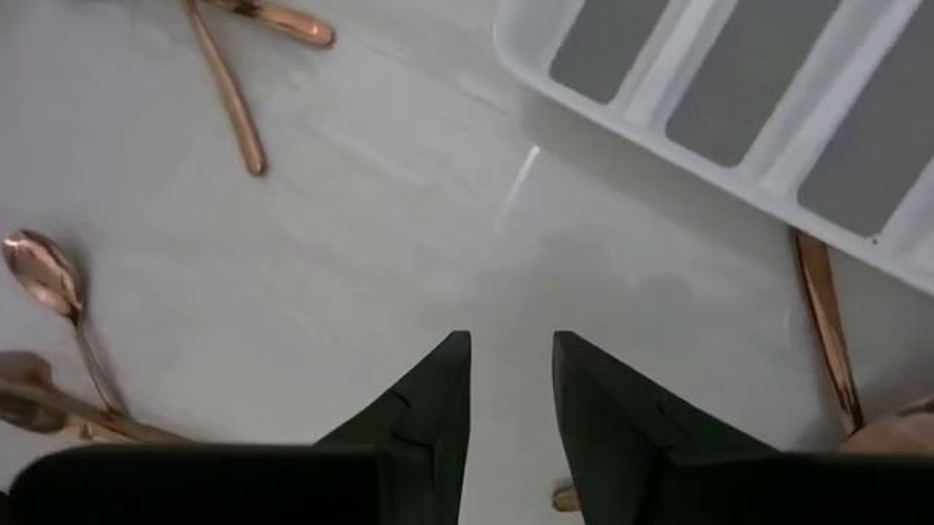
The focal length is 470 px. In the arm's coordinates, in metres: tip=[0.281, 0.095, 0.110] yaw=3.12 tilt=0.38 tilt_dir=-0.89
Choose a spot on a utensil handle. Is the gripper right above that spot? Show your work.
Utensil handle: at (812, 255)
Where the gripper would land: (553, 286)
Error right in the picture ≈ 0.106 m
Error up in the picture ≈ 0.016 m
Picture right, in the arm's axes = (cos(yaw), sin(yaw)) = (cos(3.12), sin(3.12)) = (-1.000, 0.022)
Picture up, in the arm's axes = (-sin(yaw), cos(yaw)) = (-0.022, -1.000)
Move = error right × picture right + error up × picture up = 0.106 × (-1.000, 0.022) + 0.016 × (-0.022, -1.000) = (-0.106, -0.014) m
Goal = tip + move = (0.281, 0.095) + (-0.106, -0.014) = (0.175, 0.081) m
Distance to move = √((-0.106)² + (-0.014)²) = 0.107 m
Lined up (within 0.02 m)? 0.107 ≥ 0.02, so no
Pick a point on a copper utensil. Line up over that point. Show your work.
Copper utensil: at (244, 129)
Where the gripper would land: (553, 286)
Error right in the picture ≈ -0.166 m
Error up in the picture ≈ 0.079 m
Picture right, in the arm's axes = (cos(yaw), sin(yaw)) = (cos(3.12), sin(3.12)) = (-1.000, 0.022)
Picture up, in the arm's axes = (-sin(yaw), cos(yaw)) = (-0.022, -1.000)
Move = error right × picture right + error up × picture up = -0.166 × (-1.000, 0.022) + 0.079 × (-0.022, -1.000) = (0.164, -0.083) m
Goal = tip + move = (0.281, 0.095) + (0.164, -0.083) = (0.445, 0.012) m
Distance to move = √(0.164² + (-0.083)²) = 0.184 m
Lined up before the move (within 0.02 m)? 0.184 ≥ 0.02, so no
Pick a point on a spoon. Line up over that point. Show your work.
Spoon: at (44, 270)
Where the gripper would land: (553, 286)
Error right in the picture ≈ -0.291 m
Error up in the picture ≈ 0.001 m
Picture right, in the arm's axes = (cos(yaw), sin(yaw)) = (cos(3.12), sin(3.12)) = (-1.000, 0.022)
Picture up, in the arm's axes = (-sin(yaw), cos(yaw)) = (-0.022, -1.000)
Move = error right × picture right + error up × picture up = -0.291 × (-1.000, 0.022) + 0.001 × (-0.022, -1.000) = (0.291, -0.007) m
Goal = tip + move = (0.281, 0.095) + (0.291, -0.007) = (0.572, 0.088) m
Distance to move = √(0.291² + (-0.007)²) = 0.291 m
Lined up before the move (within 0.02 m)? 0.291 ≥ 0.02, so no
